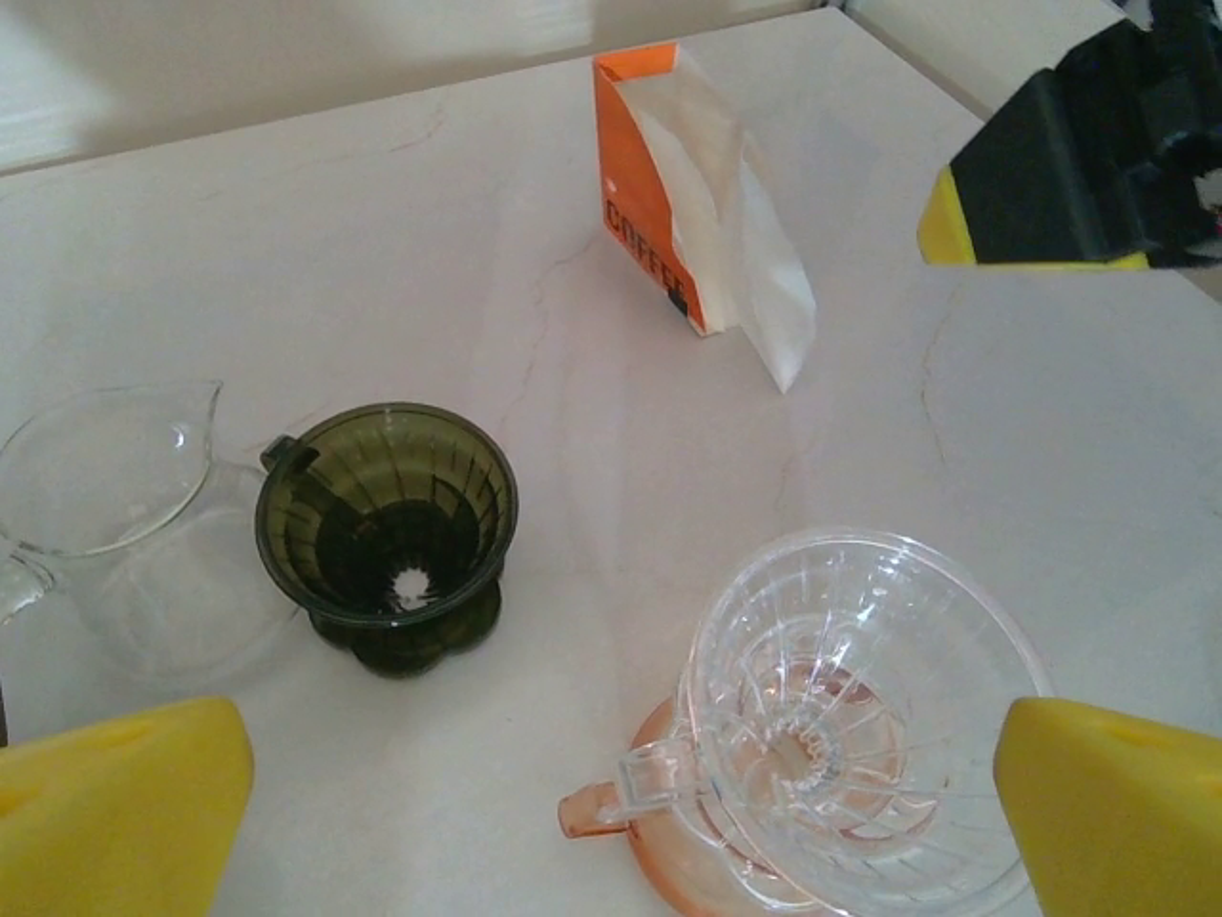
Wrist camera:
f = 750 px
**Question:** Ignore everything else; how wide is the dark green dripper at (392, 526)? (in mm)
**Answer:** around 103 mm

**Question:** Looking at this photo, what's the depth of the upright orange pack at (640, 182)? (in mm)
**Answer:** around 459 mm

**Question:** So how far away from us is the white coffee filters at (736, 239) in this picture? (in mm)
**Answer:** around 429 mm

